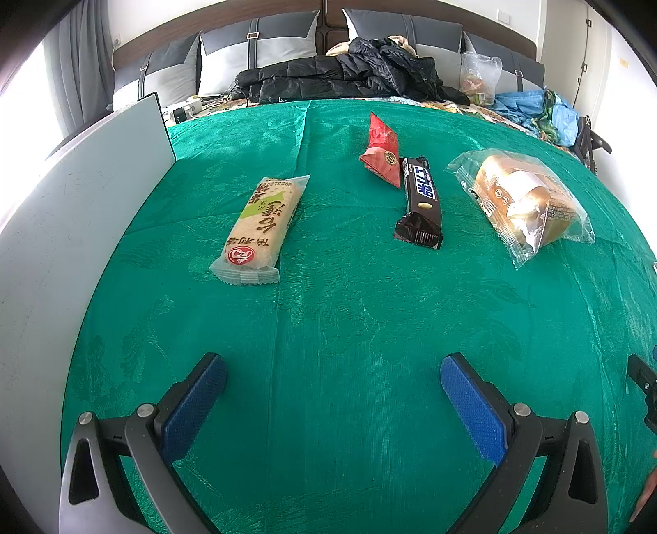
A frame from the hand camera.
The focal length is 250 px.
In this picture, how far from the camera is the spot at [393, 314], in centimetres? Approx. 12.5 centimeters.
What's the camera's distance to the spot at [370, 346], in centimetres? Approx. 11.6 centimeters.
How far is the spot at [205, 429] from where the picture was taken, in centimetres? Approx. 9.0 centimeters.
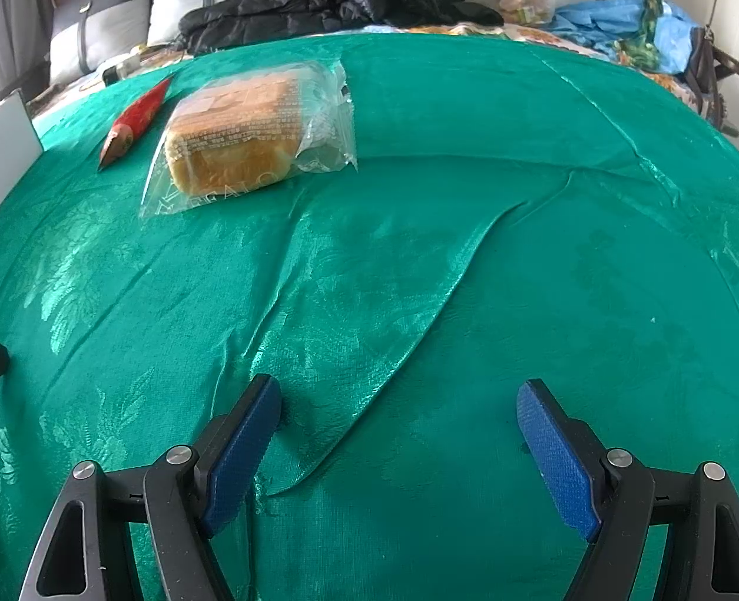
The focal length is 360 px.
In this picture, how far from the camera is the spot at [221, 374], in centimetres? Approx. 13.1 centimeters.
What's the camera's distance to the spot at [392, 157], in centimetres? Approx. 20.7 centimeters.
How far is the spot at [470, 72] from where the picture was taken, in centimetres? Approx. 30.2 centimeters.
